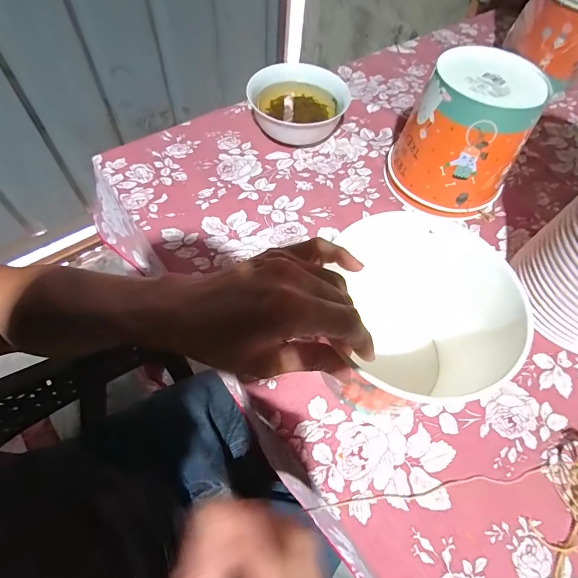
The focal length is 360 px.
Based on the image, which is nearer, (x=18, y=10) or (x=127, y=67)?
(x=18, y=10)

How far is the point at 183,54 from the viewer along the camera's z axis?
4.154ft

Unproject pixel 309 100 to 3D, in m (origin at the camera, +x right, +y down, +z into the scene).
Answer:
(0.031, -0.291, 0.553)

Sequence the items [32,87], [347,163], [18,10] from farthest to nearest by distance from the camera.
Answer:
1. [32,87]
2. [18,10]
3. [347,163]

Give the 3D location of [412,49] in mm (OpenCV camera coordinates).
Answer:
(244, -472, 706)

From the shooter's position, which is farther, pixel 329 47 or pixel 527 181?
pixel 329 47

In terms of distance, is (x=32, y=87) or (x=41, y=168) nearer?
(x=32, y=87)

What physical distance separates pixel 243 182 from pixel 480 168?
30.6 centimetres

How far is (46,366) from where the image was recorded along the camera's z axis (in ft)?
1.60

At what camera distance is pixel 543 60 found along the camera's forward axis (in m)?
0.62

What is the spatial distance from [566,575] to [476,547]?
7.4cm

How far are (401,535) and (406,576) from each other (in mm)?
28

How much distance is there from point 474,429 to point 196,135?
1.747ft

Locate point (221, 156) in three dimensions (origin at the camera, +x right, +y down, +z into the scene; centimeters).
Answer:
(-10.0, -19.6, 52.9)

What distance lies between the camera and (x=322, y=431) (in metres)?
0.35

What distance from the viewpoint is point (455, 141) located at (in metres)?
0.41

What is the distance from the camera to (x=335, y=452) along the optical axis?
0.34 m

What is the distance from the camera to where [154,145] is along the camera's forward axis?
539 millimetres

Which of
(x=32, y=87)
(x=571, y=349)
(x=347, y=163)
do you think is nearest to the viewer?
(x=571, y=349)

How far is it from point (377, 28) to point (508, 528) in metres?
1.21

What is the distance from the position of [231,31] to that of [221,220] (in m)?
1.07

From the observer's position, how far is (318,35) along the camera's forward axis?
118.5 cm

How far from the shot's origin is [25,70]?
4.024 feet
